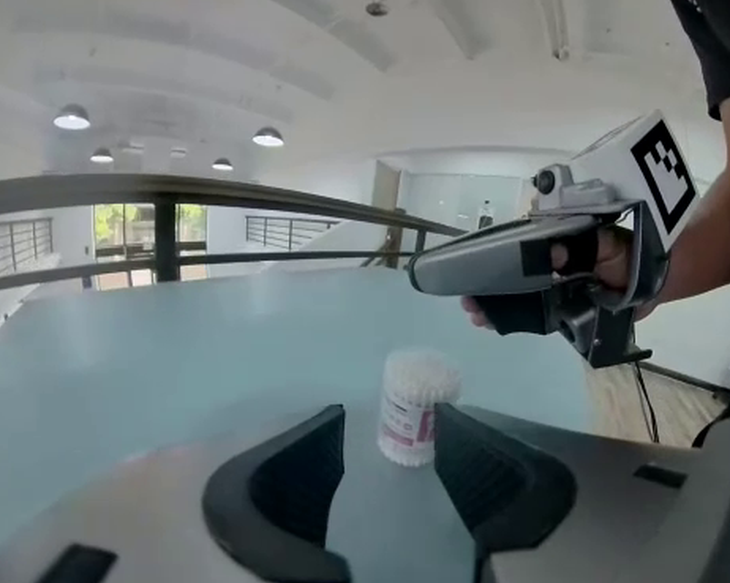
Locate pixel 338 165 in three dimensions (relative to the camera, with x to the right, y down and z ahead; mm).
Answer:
(-526, -2408, 4232)

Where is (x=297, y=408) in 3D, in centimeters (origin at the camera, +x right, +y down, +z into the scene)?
(-7.0, 11.9, 22.8)

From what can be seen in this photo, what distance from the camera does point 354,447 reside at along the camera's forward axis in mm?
189

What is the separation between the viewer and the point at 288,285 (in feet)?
2.16

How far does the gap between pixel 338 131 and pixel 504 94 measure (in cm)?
292.6

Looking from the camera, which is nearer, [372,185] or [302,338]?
[302,338]

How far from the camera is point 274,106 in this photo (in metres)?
4.05

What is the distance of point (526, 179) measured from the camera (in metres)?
3.50

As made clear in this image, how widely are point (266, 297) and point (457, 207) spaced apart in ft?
15.46

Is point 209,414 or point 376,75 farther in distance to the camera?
point 376,75

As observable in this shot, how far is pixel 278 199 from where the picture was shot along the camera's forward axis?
0.78 m

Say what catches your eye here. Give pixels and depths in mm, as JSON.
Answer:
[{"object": "cotton swab container", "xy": [416, 405], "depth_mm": 147}]

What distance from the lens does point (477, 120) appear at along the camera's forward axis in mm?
2466

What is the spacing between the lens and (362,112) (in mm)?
3585

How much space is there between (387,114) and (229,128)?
11.992 feet

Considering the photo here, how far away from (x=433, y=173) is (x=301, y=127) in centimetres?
306.4

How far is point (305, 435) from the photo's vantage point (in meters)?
0.07
